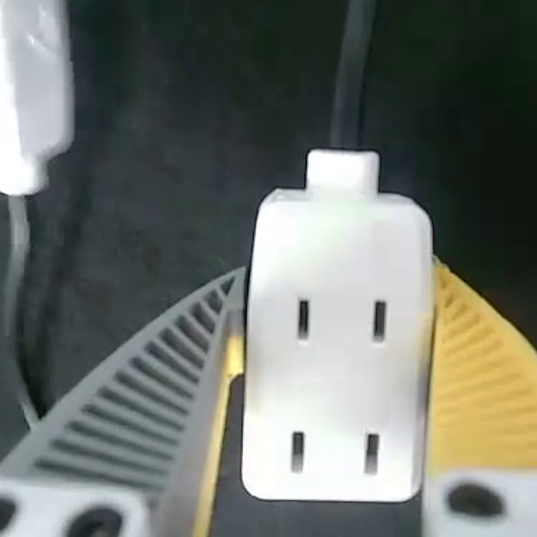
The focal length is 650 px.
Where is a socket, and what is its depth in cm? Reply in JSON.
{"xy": [336, 413], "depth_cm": 11.5}
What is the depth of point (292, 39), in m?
0.15
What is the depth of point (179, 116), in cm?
15.8
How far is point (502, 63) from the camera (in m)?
0.15
